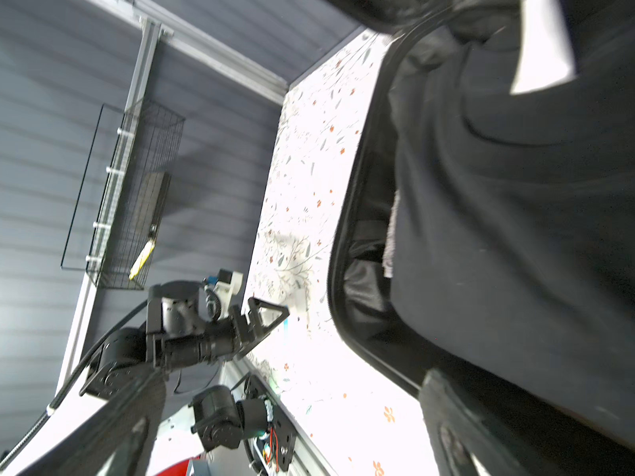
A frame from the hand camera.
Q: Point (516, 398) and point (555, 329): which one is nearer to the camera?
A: Going with point (555, 329).
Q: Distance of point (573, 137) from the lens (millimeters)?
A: Approximately 153 mm.
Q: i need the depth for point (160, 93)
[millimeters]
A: It's 647 mm away.
